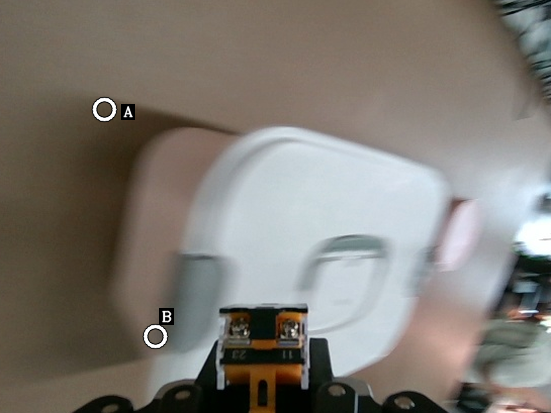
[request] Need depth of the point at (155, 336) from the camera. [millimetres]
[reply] Depth: 240 millimeters.
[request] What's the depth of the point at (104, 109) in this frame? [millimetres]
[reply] Somewhere near 318 millimeters.
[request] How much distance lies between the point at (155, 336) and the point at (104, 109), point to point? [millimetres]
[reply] Approximately 186 millimeters.
